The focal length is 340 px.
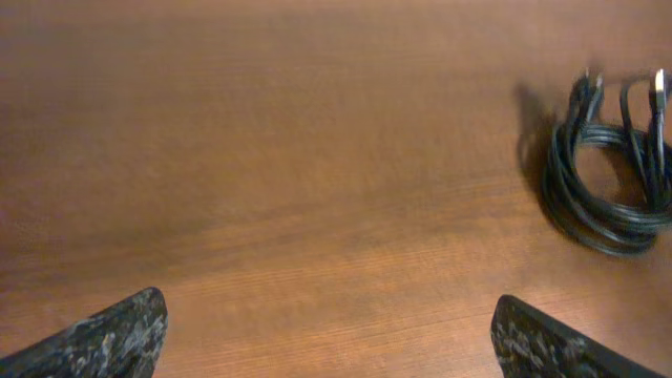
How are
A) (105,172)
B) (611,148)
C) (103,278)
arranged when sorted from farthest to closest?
(611,148)
(105,172)
(103,278)

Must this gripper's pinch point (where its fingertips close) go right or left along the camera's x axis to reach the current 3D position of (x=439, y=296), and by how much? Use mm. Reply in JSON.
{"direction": "right", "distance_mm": 77}

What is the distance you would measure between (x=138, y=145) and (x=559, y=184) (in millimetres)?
357

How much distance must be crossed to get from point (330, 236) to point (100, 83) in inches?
10.13

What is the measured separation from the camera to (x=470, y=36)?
1.244 ft

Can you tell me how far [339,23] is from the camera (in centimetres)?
37.1

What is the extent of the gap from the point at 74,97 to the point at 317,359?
0.308 m

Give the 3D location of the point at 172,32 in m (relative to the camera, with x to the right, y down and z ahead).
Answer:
(-0.168, -0.162, 0.347)

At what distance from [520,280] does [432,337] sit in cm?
8.6

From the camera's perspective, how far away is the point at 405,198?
0.938ft

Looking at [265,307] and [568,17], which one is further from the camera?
[568,17]

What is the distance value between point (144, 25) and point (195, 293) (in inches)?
11.15

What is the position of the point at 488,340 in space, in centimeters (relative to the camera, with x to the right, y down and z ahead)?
(10.9, 10.8, 24.3)

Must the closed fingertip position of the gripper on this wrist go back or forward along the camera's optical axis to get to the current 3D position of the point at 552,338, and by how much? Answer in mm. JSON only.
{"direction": "back", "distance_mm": 23}

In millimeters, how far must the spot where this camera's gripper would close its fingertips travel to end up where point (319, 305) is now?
157

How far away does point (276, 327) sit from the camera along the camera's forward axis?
0.235 metres

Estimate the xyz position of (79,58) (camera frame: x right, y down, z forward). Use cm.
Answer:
(-24.7, -12.6, 32.3)

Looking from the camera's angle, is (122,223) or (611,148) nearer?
(122,223)

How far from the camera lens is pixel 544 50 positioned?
379mm

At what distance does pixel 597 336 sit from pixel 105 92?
454mm

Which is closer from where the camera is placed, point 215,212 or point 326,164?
point 215,212

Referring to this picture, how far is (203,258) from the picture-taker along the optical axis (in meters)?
0.251

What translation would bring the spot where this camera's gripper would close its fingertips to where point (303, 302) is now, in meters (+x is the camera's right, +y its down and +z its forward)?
(-0.023, 0.047, 0.148)

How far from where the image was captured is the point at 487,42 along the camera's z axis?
37.7cm

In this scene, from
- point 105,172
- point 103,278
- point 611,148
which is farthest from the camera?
point 611,148

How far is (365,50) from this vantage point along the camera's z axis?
35.7cm

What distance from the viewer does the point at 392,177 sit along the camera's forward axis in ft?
0.963
